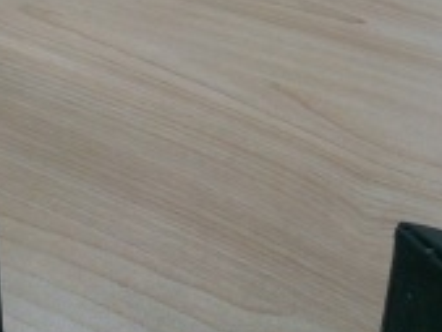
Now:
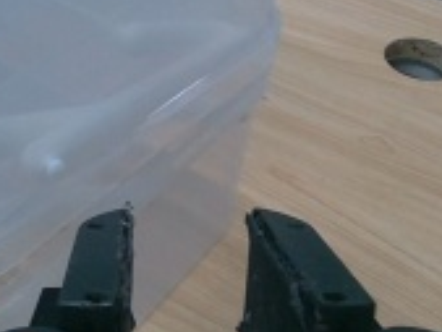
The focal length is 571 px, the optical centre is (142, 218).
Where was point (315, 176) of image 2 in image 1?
[78, 8]
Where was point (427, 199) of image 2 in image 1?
[213, 17]
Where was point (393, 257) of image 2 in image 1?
[173, 84]
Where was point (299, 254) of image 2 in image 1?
on the gripper
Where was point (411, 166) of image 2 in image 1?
out of view
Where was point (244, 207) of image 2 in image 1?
out of view
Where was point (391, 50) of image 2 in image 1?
out of view
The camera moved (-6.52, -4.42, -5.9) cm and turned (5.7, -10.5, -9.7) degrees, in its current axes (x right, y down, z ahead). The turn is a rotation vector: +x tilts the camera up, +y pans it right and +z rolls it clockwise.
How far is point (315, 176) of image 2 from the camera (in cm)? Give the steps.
Same point in image 1: (78, 8)
Lens distortion: small
With the camera's turn undone = (78, 8) rotated by (-5.7, 10.5, 9.7) degrees = (213, 71)
Shift in y = 71 − 176 = -105 px
Pixels from centre = 71 − 218 = -147 px
Depth = (focal length × move down − pixels from centre × move ahead) ÷ shift = (571 × (-4.42) − (-147) × (-5.9)) ÷ (-105) = (-2523.82 − 867.3) ÷ (-105) = -3391.12 ÷ (-105) = 32.3 cm
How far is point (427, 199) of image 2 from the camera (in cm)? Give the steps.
Same point in image 1: (213, 17)
Lens distortion: small
With the camera's turn undone = (213, 17) rotated by (-5.7, 10.5, 9.7) degrees = (348, 95)
Shift in y = 95 − 199 = -104 px
Pixels from centre = 95 − 218 = -123 px
Depth = (focal length × move down − pixels from centre × move ahead) ÷ shift = (571 × (-4.42) − (-123) × (-5.9)) ÷ (-104) = (-2523.82 − 725.7) ÷ (-104) = -3249.52 ÷ (-104) = 31.2 cm
